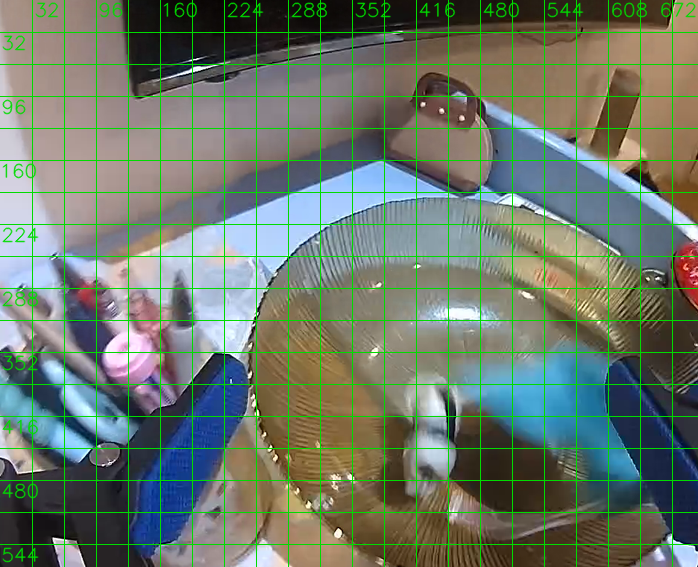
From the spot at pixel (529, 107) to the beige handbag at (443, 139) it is 39.9 centimeters.
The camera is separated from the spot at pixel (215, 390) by 10.1 centimeters.
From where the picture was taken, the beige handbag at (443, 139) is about 44.9 centimeters away.
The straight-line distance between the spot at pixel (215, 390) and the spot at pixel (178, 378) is 6.6 centimeters.
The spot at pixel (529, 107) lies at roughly 73.4 centimeters from the camera.
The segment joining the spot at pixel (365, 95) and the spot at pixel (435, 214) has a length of 22.4 centimeters.
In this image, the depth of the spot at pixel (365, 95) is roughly 49.1 centimeters.
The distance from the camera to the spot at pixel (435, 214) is 34.2 centimeters.
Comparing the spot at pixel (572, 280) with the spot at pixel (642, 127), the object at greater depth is the spot at pixel (642, 127).
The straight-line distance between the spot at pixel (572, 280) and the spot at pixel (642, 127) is 126.9 centimeters.
